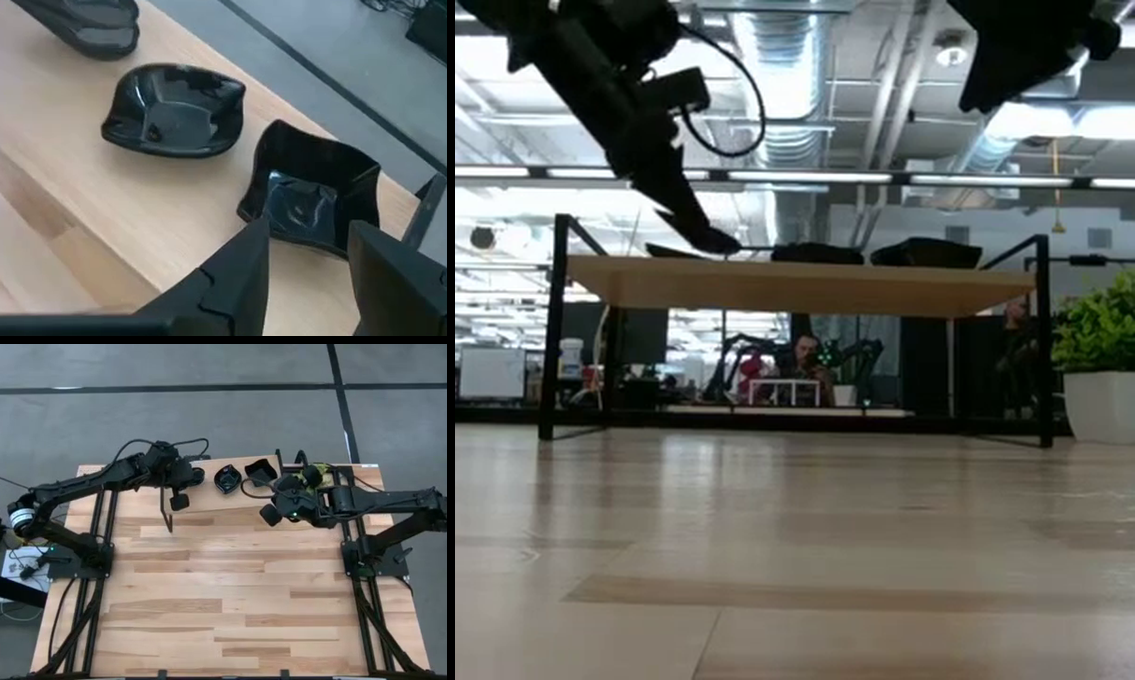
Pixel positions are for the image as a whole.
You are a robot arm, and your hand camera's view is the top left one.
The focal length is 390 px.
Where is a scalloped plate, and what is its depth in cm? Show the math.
Position in the image: (176, 109)
Edges: (113, 101), (242, 120)
Apparent span = sqrt((242 - 113)^2 + (120 - 101)^2) = 130 px
Actual span: about 9.0 cm
Depth = focal length * actual span / apparent span = 390 * 9.0 / 130 = 27.0 cm
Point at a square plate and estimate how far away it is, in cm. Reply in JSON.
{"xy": [309, 189], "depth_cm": 25.7}
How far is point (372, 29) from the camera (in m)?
2.530
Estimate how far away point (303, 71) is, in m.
2.072
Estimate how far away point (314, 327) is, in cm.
23.8
